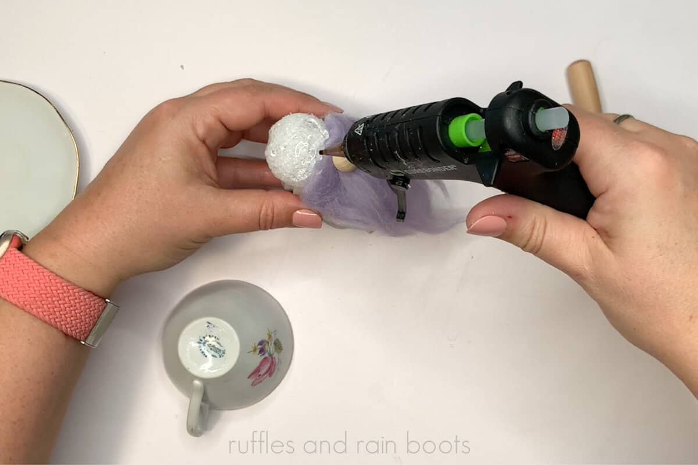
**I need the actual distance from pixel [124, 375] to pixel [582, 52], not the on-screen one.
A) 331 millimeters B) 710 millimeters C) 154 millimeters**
A) 331 millimeters

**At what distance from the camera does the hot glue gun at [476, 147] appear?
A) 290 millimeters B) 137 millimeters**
A) 290 millimeters

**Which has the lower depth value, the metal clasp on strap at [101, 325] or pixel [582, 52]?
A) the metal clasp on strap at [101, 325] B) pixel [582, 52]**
A) the metal clasp on strap at [101, 325]

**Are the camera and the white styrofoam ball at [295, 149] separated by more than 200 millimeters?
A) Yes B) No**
A) Yes

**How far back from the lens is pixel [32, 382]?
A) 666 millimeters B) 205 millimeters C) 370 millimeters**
C) 370 millimeters

